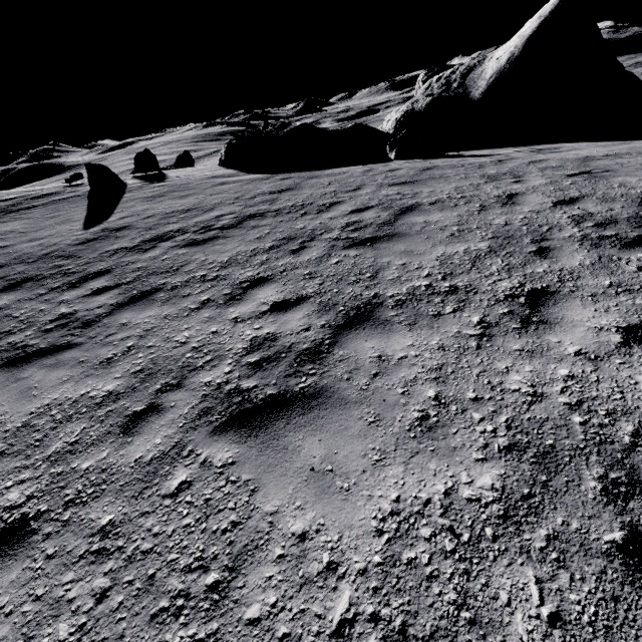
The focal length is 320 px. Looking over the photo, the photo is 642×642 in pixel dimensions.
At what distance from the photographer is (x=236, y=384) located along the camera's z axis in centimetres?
359

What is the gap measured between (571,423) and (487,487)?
0.93m

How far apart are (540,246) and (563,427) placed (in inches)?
138

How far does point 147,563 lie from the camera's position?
227 centimetres

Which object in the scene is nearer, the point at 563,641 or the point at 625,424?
the point at 563,641

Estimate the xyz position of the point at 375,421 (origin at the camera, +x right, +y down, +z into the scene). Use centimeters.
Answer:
(49, 91, 289)

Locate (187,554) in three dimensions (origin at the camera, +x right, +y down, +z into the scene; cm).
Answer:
(-95, 165, 227)

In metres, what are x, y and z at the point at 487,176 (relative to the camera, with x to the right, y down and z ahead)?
(4.50, -3.93, 8.70)

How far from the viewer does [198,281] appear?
5.98m

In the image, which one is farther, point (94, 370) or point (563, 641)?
point (94, 370)

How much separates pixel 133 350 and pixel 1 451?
5.39 feet

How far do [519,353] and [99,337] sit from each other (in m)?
5.65

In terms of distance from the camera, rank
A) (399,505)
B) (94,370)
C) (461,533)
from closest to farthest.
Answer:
(461,533) < (399,505) < (94,370)

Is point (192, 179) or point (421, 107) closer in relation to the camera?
point (192, 179)

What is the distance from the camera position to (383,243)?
6.00 meters

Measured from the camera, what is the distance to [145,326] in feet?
16.3

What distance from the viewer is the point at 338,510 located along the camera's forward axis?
7.67 ft

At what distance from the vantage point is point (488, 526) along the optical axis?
82.7 inches

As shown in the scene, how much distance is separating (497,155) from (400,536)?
42.7ft

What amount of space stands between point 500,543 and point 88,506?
10.4 ft

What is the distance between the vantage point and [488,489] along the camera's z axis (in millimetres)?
2283

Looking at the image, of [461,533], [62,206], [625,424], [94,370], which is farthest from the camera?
[62,206]

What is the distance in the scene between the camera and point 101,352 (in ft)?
15.0
